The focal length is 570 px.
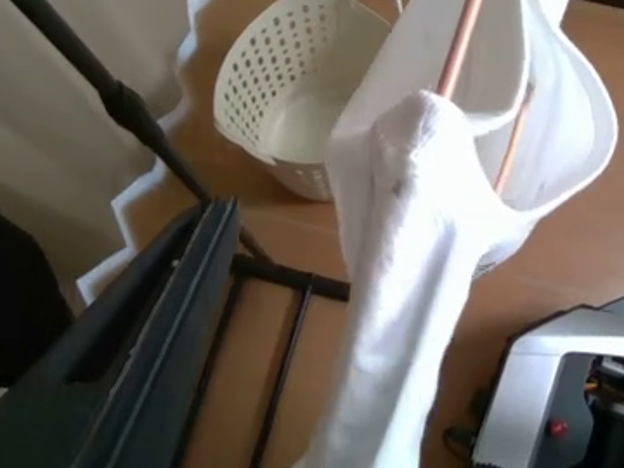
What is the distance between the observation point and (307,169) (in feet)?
3.575

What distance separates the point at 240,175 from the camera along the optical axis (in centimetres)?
144.7

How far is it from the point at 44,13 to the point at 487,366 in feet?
3.565

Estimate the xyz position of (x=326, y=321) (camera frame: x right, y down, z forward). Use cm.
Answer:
(3.9, 19.8, 129.7)

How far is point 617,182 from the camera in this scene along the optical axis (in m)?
1.289

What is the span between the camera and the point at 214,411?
4.225 ft

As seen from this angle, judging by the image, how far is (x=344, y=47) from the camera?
1312 millimetres

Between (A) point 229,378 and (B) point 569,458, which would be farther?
(A) point 229,378

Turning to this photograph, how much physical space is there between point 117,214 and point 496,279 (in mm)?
918

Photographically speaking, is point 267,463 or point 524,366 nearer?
point 524,366

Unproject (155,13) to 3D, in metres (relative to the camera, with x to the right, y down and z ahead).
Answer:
(-0.343, -0.497, 1.326)

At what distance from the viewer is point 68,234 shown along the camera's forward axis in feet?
4.025

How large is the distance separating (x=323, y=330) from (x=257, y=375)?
17.6cm

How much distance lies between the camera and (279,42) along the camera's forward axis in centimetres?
126.3

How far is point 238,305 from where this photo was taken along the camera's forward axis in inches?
53.11

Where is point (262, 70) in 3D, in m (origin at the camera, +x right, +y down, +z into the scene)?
(-0.104, -0.367, 1.288)

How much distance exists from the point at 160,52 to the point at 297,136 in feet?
1.197

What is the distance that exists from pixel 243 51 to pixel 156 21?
0.285m

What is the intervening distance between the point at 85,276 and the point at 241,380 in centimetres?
43.5

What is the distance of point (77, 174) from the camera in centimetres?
127.7

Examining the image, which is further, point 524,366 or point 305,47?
point 305,47
